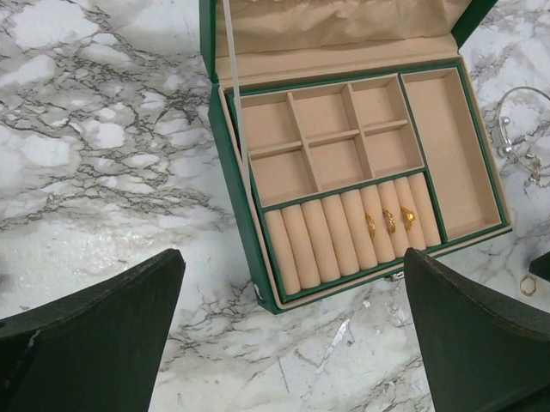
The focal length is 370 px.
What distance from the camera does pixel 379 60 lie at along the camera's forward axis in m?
0.304

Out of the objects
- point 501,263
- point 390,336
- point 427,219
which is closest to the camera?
point 427,219

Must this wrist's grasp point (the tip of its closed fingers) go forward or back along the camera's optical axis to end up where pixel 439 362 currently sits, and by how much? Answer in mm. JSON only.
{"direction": "back", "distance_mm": 43}

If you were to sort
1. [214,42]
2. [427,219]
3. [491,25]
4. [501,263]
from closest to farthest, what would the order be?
[214,42] → [427,219] → [501,263] → [491,25]

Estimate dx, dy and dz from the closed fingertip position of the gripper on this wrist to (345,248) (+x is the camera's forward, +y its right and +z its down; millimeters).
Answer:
(132, 47, 12)

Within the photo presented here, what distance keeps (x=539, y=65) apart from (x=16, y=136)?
0.546 m

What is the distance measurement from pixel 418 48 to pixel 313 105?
11.0cm

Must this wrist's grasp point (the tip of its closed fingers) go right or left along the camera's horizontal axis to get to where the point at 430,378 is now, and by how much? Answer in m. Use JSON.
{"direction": "right", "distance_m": 0.043}

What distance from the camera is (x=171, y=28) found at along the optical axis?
0.332 meters

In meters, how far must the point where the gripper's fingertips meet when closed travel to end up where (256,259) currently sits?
0.124

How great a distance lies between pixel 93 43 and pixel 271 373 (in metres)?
0.309

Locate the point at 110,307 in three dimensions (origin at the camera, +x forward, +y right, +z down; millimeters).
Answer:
(98, -41, 26)

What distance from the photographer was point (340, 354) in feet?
1.066

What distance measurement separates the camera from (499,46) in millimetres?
414

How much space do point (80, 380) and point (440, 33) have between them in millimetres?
356

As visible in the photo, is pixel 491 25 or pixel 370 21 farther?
pixel 491 25

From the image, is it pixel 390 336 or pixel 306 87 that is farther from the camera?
pixel 390 336

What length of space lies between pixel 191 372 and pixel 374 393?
163mm

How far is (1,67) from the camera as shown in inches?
11.78

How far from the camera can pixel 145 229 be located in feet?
1.001

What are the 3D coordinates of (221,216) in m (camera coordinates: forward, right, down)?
(0.319, -0.044, 0.009)

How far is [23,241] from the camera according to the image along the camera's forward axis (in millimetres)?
286

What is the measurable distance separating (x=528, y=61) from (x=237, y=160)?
1.299ft

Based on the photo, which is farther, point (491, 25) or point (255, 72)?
point (491, 25)

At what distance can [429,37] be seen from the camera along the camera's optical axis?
31.8 centimetres

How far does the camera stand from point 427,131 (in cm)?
32.8

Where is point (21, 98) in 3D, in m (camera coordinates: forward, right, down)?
(0.299, -0.191, -0.081)
